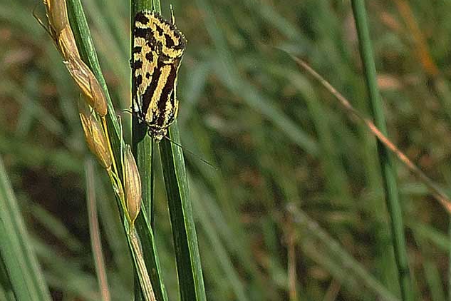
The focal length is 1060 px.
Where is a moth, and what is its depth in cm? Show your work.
Position in the image: (156, 70)
Edges: (154, 12), (156, 140)
Size in pixels = √((156 − 154)² + (140 − 12)²) = 128 px
Actual size ≈ 1.2 cm
Distance from the camera = focal length × actual size ÷ size in pixels = 1060 × 1.2 ÷ 128 = 9.9 cm
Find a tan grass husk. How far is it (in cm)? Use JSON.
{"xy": [131, 184], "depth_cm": 9.2}
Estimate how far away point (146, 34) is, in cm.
9.8
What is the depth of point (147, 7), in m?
0.096
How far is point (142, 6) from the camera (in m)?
0.096
